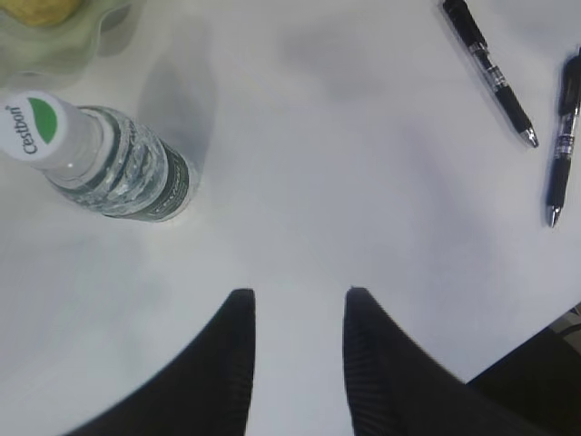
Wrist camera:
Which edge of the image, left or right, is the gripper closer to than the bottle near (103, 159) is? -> Right.
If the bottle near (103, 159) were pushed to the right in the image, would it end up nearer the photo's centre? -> Yes.
